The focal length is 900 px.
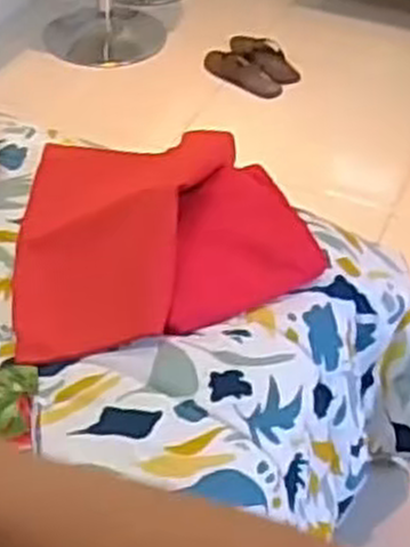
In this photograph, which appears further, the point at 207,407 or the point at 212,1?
the point at 212,1

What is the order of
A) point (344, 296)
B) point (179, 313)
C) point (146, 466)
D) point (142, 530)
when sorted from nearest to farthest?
1. point (142, 530)
2. point (146, 466)
3. point (179, 313)
4. point (344, 296)

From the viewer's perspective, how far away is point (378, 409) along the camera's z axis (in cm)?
125.2

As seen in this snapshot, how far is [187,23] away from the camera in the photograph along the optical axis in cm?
270.5

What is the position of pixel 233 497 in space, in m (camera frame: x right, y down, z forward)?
(0.029, 0.228, 0.930)

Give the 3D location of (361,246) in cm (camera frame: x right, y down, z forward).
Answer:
(21.1, -3.7, 123.3)

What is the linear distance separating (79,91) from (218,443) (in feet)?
6.07

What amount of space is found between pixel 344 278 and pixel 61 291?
1.169 feet

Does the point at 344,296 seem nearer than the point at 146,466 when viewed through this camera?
No

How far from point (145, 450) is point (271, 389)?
169 millimetres

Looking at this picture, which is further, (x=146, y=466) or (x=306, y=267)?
(x=306, y=267)

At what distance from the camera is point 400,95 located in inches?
97.77

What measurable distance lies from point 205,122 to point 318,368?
158.9cm

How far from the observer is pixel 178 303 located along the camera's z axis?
1022 millimetres

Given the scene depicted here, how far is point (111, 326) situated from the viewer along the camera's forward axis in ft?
3.28

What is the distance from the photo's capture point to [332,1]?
2.80m

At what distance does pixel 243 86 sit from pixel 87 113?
454 millimetres

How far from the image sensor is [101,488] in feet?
0.92

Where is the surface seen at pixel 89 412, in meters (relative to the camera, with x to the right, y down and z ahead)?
(-0.120, 0.145, 0.939)

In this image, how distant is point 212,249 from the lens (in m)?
1.07

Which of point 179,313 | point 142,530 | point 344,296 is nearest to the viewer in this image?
point 142,530

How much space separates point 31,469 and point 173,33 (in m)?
2.56

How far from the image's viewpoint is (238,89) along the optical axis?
2.52 metres
